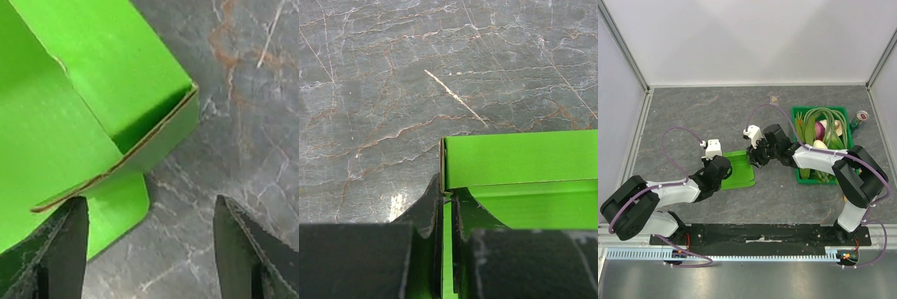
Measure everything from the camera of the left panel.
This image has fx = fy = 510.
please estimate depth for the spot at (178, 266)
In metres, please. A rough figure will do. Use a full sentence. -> Along the camera's viewing axis, the spot at (178, 266) is 0.20 m out.
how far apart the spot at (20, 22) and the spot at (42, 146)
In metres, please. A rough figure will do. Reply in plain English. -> Straight-line distance, the spot at (20, 22) to the spot at (42, 146): 0.05 m.
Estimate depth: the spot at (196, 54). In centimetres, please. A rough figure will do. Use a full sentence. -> Seen from the camera, the spot at (196, 54) lies at a depth of 20 cm.
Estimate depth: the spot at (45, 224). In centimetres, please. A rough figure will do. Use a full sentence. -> In this image, the depth of the spot at (45, 224) is roughly 12 cm.
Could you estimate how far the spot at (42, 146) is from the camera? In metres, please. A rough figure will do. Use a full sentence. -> The camera sees the spot at (42, 146) at a depth of 0.20 m.
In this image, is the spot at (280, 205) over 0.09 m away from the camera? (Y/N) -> Y
